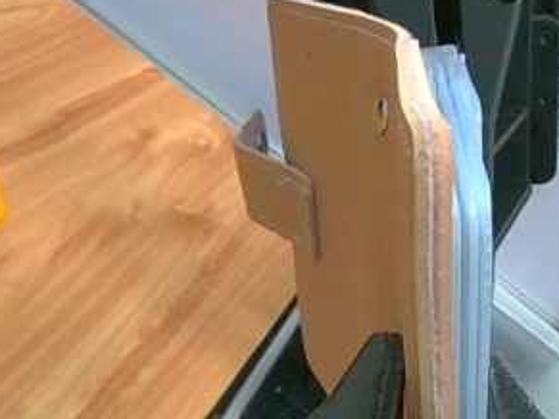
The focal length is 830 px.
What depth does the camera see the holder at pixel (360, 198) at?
15.3 centimeters.
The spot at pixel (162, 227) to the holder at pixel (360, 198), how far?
60.9 centimeters.
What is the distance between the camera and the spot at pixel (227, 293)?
73.5 centimeters.
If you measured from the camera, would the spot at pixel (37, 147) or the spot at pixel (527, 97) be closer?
The spot at pixel (527, 97).
